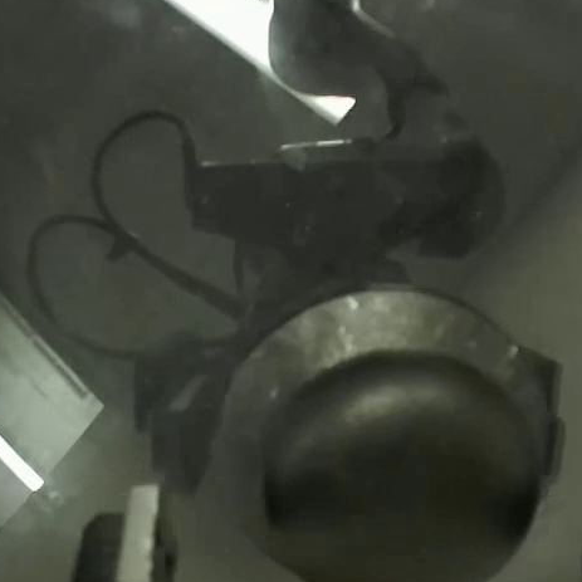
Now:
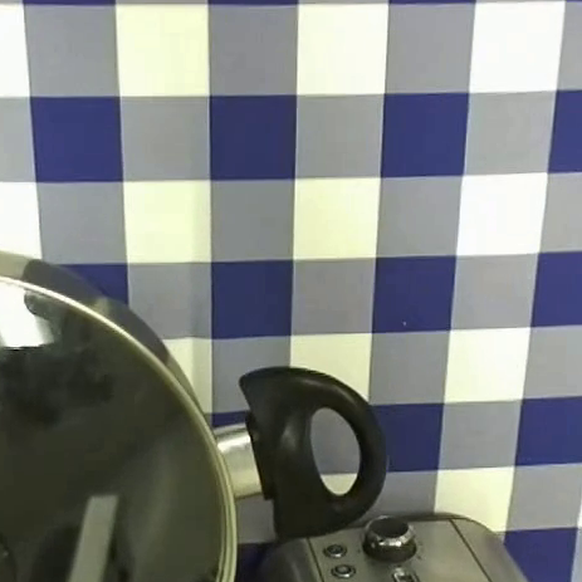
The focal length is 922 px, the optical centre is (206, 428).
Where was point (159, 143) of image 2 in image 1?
out of view
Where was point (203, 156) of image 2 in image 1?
out of view
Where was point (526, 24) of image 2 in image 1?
out of view
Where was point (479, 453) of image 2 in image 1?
out of view
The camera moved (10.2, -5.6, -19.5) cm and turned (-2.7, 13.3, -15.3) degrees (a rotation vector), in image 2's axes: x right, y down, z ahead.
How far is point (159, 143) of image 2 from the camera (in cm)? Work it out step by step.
Same point in image 1: out of view, so can't triangulate
Depth by eye: about 44.8 cm
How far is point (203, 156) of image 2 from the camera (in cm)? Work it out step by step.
Same point in image 1: out of view, so can't triangulate
Depth by eye: about 45.0 cm
